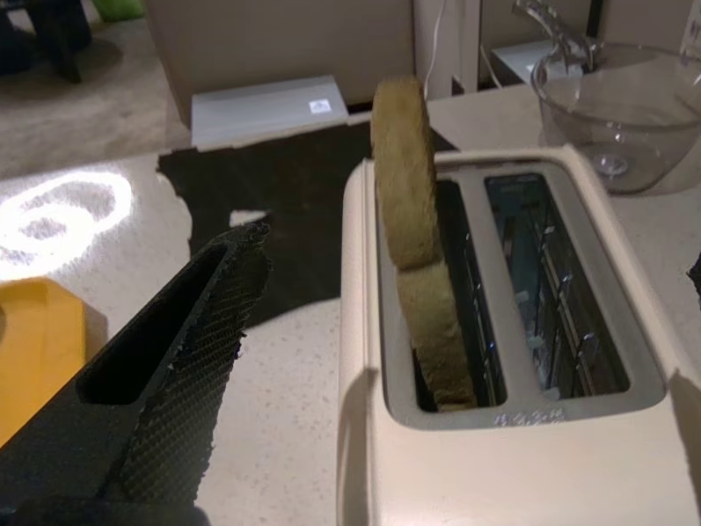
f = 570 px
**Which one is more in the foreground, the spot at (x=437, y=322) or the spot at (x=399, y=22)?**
The spot at (x=437, y=322).

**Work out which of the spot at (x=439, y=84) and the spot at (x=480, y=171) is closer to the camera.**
The spot at (x=480, y=171).

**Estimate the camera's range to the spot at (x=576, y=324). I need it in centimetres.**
~21.2 centimeters.

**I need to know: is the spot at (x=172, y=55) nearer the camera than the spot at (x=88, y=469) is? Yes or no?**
No.

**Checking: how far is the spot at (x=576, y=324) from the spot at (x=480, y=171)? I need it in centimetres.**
~10.1 centimeters.

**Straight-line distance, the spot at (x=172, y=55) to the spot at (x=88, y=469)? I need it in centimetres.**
~210.1 centimeters.

